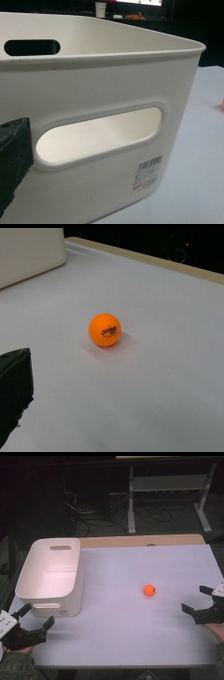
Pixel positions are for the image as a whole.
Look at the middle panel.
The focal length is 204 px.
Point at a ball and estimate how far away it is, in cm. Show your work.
Position in the image: (104, 329)
Endpoints: (104, 313), (104, 347)
Size in pixels = 347 - 313 = 34 px
Real size ≈ 3.9 cm
Depth = focal length × real size / size in pixels = 204 × 3.9 / 34 = 23.4 cm
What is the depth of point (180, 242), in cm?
162.4
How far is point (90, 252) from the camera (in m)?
0.519
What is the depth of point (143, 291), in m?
0.354
